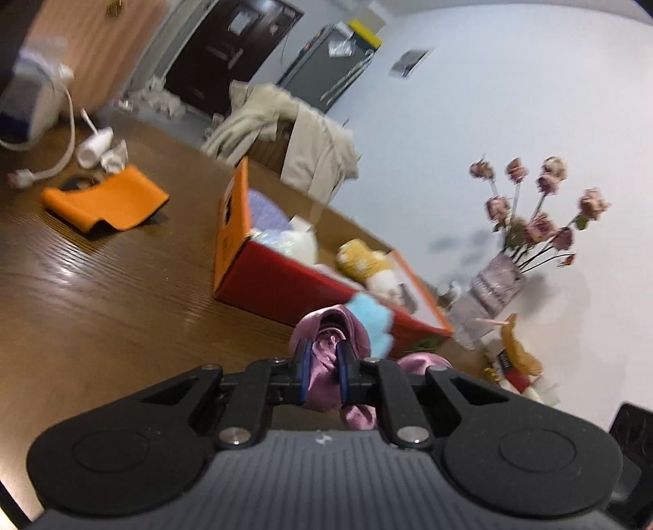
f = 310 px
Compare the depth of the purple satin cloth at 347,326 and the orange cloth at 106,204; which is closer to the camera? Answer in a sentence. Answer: The purple satin cloth is closer to the camera.
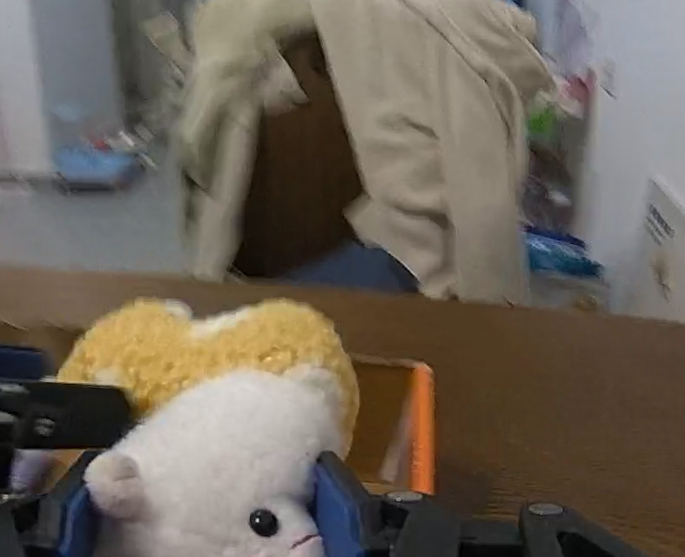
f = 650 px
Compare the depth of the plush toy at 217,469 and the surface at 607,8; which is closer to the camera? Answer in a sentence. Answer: The plush toy at 217,469 is closer to the camera.
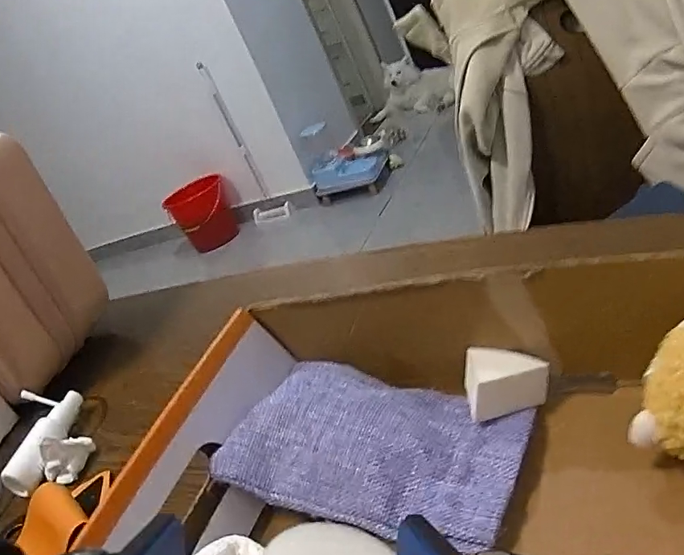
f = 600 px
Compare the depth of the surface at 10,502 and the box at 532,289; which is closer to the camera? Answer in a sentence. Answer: The box at 532,289 is closer to the camera.
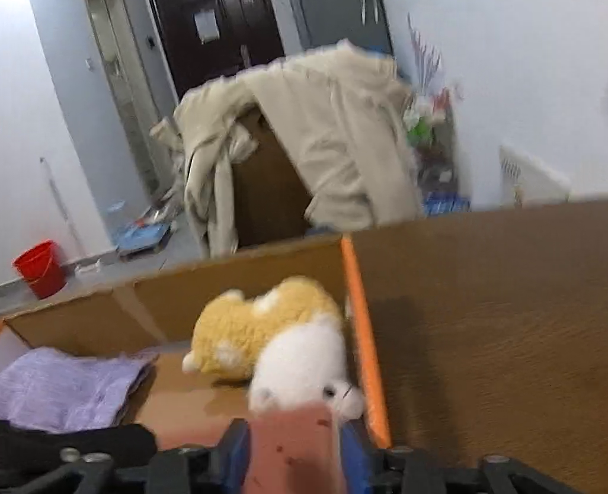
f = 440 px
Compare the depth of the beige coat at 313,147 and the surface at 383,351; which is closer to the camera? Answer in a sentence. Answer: The surface at 383,351 is closer to the camera.
